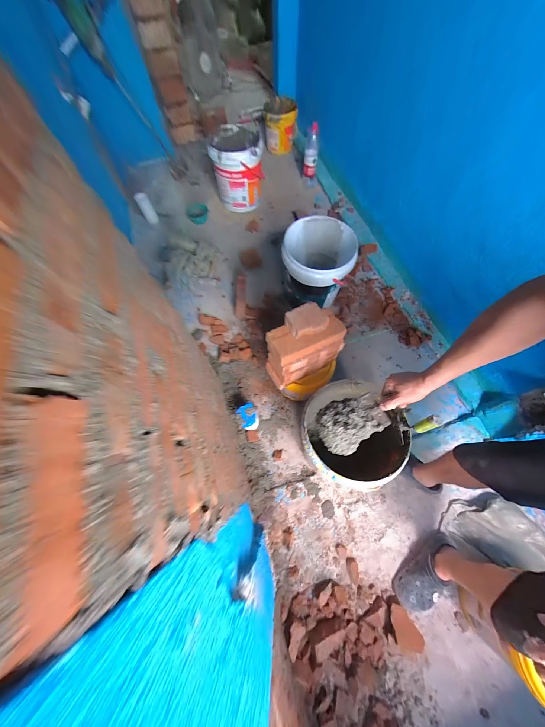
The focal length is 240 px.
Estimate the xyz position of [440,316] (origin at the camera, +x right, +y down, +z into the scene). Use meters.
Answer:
(0.851, -0.236, 1.210)

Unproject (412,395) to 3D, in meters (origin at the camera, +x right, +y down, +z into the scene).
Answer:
(0.319, 0.073, 0.546)

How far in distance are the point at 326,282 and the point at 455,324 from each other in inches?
27.44

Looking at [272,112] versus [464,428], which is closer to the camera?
[464,428]

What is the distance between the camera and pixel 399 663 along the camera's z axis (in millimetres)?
742

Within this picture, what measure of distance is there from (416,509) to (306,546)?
0.433 m

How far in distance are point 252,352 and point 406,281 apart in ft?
3.117

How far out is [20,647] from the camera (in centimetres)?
11.4

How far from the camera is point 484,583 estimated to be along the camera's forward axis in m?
0.651

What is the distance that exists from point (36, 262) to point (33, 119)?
0.615 ft

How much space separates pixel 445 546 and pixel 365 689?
0.482 m

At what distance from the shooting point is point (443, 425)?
1056 mm

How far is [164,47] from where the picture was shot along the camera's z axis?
49.80 inches

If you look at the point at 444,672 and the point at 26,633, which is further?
the point at 444,672

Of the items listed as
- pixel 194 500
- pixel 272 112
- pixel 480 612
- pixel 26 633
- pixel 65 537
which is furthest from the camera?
pixel 272 112

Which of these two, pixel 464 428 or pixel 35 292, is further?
pixel 464 428

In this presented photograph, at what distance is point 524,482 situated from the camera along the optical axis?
1.651 feet

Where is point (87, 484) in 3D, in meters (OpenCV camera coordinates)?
(-0.138, 0.090, 0.178)

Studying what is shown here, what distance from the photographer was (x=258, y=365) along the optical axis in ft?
3.876

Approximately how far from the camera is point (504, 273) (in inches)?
36.78

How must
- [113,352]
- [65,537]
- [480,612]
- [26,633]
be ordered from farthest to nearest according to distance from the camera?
[480,612] → [113,352] → [65,537] → [26,633]

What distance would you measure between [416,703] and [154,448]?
115.0 centimetres

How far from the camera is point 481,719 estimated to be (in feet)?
2.254
